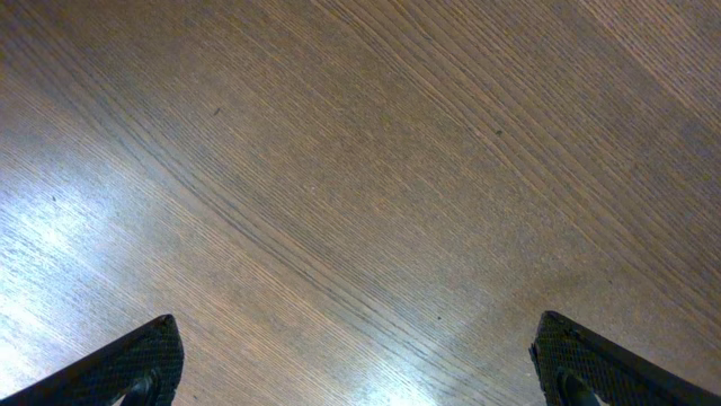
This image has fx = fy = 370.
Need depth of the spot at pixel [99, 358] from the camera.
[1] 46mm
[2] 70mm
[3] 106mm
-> 2
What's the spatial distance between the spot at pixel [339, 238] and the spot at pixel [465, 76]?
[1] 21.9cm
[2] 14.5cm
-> 2
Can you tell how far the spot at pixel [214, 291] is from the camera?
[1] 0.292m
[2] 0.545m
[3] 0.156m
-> 1
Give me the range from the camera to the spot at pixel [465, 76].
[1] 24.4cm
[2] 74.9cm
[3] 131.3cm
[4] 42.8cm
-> 1
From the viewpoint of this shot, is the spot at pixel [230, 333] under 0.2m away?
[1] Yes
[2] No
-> 2
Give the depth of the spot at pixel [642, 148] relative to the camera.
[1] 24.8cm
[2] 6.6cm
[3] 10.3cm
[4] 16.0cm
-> 1
